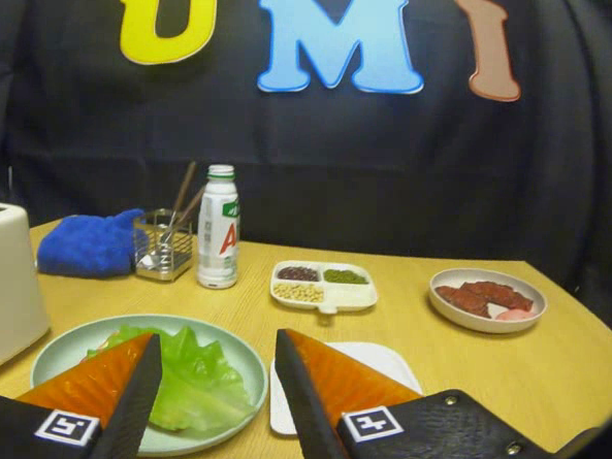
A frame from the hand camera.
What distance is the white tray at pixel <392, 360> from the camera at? 13.6 in
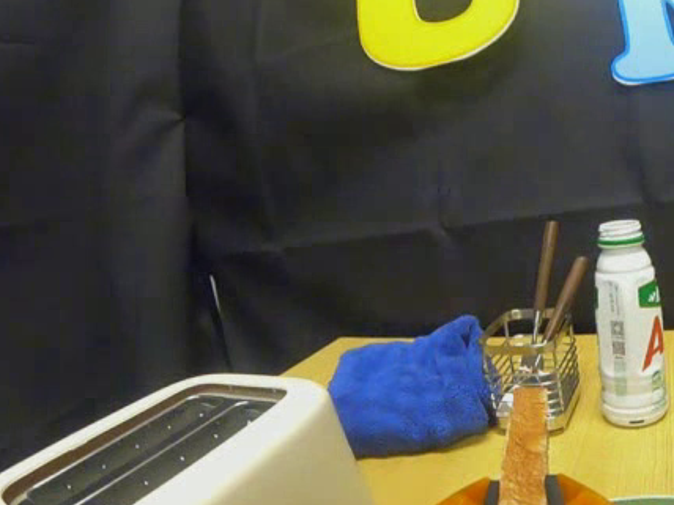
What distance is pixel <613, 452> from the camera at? 13.8 in
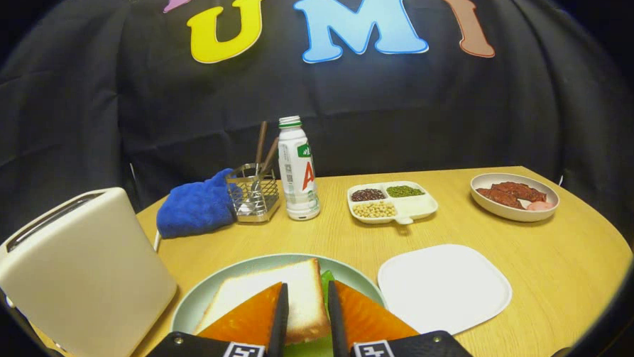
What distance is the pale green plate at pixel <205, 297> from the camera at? 8.0 in
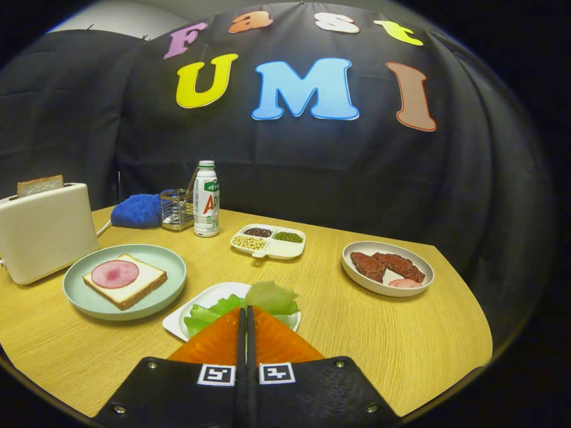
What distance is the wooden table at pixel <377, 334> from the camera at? 8.5 in
